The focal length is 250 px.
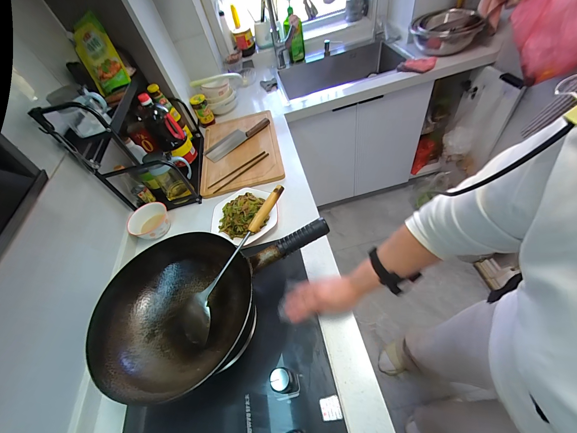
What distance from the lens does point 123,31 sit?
0.741 metres

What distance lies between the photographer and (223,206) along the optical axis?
785mm

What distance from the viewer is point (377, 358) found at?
1.125 metres

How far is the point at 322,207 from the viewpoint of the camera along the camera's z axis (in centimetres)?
165.6

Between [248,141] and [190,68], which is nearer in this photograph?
[248,141]

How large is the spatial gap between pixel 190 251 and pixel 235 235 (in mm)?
161

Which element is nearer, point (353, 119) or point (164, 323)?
point (164, 323)

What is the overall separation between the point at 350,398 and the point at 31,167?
0.735 metres

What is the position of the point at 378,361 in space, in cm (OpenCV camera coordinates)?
(40.2, 64.5, 111.7)

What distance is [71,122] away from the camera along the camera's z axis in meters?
0.614

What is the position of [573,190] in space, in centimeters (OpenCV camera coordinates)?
(19.6, -1.8, 17.2)

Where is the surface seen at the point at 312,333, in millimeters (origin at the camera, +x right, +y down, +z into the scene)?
(53, 249, 534)

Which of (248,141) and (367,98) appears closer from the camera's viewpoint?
(248,141)

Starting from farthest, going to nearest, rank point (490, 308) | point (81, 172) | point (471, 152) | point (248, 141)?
1. point (471, 152)
2. point (248, 141)
3. point (81, 172)
4. point (490, 308)

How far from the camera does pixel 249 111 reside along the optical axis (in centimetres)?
137.1

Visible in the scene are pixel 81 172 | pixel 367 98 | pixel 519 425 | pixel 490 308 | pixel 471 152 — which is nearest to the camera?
pixel 519 425

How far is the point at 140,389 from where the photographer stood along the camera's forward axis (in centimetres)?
43.1

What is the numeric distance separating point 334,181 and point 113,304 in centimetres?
125.1

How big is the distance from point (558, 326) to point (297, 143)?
3.745ft

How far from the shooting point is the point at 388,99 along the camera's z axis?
1125mm

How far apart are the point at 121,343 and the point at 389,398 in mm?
1076

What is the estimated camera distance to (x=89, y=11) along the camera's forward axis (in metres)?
0.680

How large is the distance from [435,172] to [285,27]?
1.163 meters
